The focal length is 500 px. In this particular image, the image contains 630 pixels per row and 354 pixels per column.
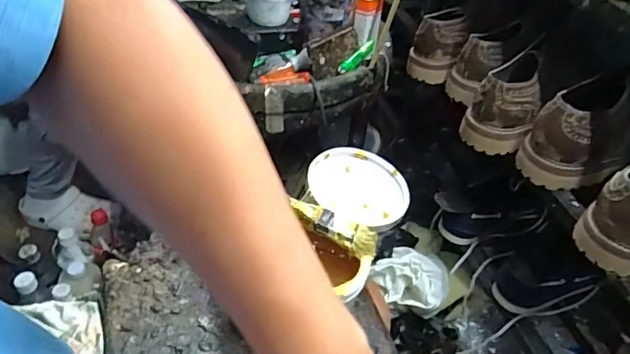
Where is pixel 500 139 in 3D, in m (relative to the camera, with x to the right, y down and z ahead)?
(0.244, -0.049, 0.656)

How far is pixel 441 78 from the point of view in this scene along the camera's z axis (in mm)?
801

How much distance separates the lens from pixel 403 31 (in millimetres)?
1043

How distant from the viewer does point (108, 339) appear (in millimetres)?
410

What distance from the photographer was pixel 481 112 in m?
0.650

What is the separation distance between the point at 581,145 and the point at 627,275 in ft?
0.503

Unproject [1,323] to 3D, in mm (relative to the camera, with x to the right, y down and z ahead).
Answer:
(-148, 70, 235)

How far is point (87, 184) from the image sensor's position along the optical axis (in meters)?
1.152

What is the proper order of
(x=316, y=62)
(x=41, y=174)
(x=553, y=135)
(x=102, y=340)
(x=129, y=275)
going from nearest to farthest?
(x=102, y=340) < (x=129, y=275) < (x=553, y=135) < (x=316, y=62) < (x=41, y=174)

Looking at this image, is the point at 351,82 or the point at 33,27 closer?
the point at 33,27

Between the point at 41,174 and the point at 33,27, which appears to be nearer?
the point at 33,27

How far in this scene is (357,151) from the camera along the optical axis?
0.549m

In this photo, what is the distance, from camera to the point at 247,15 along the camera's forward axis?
735mm

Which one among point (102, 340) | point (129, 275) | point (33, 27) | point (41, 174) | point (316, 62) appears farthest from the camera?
point (41, 174)

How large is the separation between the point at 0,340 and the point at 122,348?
0.184m

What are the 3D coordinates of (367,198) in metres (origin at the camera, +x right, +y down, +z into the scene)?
(0.055, 0.022, 0.520)

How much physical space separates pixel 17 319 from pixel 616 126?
0.643 metres

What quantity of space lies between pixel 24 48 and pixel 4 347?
141mm

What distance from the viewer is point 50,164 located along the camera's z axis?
1064mm

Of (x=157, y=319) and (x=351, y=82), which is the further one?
(x=351, y=82)

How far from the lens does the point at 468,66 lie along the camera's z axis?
741 mm

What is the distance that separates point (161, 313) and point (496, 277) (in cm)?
53.3

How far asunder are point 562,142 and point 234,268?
19.51 inches
